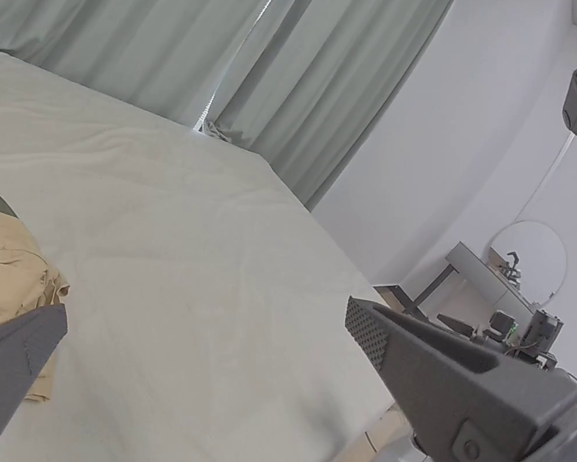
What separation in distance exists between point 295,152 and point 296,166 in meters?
0.140

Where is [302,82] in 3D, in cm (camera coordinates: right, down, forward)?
(12.2, -89.9, 174.0)

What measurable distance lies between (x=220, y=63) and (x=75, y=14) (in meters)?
0.737

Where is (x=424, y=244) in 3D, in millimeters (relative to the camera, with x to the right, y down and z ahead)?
(1107, 142, 2494)

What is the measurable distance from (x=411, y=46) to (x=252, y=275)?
6.934 feet

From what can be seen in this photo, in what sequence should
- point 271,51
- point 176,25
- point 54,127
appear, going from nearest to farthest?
point 54,127 < point 176,25 < point 271,51

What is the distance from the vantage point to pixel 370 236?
93.26 inches

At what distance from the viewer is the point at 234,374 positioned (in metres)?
0.554

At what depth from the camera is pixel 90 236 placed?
519mm

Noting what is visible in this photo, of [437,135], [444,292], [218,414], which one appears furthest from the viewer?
[444,292]

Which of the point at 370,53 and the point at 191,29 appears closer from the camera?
the point at 191,29

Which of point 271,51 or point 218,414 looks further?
point 271,51

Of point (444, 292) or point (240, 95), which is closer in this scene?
point (240, 95)

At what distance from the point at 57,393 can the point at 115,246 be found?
0.320m

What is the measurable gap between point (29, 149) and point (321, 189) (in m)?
2.218

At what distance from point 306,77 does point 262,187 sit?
2.631 feet

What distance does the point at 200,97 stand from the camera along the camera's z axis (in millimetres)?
1395

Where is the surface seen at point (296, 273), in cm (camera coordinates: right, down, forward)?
(2.7, 13.7, 101.0)

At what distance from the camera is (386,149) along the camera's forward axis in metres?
2.287

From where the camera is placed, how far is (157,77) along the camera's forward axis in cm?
119.7

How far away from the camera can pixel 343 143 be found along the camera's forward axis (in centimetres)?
229.2

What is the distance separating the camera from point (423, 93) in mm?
2120

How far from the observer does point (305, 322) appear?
2.739ft
